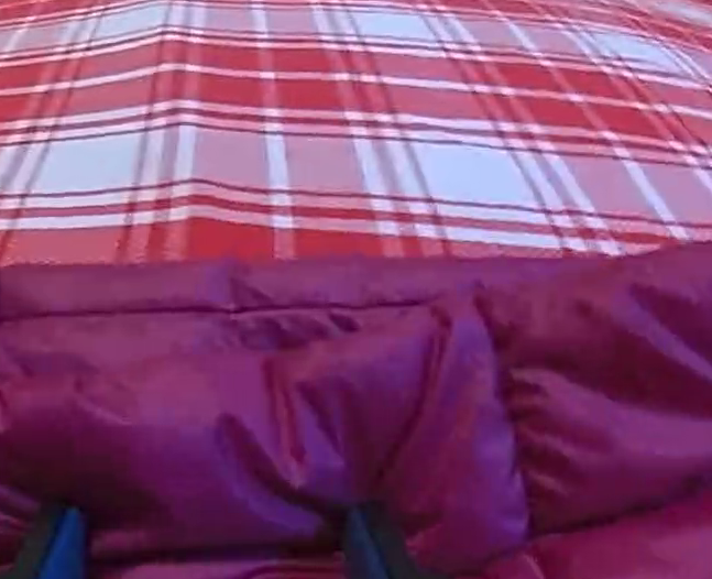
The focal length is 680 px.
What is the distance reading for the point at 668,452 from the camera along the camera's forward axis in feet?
0.451

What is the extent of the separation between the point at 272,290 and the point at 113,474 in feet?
0.198

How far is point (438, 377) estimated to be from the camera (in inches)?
5.10

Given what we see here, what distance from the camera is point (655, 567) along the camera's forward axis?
4.98 inches

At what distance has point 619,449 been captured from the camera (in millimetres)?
134

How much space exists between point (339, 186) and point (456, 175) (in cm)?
4.7

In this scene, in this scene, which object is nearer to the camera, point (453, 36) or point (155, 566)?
point (155, 566)

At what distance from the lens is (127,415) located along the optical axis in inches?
4.38

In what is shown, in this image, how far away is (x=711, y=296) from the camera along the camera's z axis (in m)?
0.139

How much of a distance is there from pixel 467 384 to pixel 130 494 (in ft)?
0.221

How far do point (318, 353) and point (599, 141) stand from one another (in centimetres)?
21.9

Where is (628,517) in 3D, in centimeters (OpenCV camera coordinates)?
(6.4, 4.9, 13.8)

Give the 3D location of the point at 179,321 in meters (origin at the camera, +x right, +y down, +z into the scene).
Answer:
(-0.039, 0.007, 0.146)

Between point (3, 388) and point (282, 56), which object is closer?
point (3, 388)

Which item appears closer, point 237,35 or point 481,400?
point 481,400

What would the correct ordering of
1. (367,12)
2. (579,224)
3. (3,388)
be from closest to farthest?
(3,388) < (579,224) < (367,12)

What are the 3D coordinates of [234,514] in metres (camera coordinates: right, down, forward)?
(-0.021, 0.041, 0.117)

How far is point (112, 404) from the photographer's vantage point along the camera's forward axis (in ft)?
0.368

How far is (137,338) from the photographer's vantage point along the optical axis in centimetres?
14.1

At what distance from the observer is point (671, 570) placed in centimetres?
12.6

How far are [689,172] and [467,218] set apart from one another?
4.93 inches

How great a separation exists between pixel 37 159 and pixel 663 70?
0.351 metres

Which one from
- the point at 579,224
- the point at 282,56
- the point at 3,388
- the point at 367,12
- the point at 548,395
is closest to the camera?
the point at 3,388
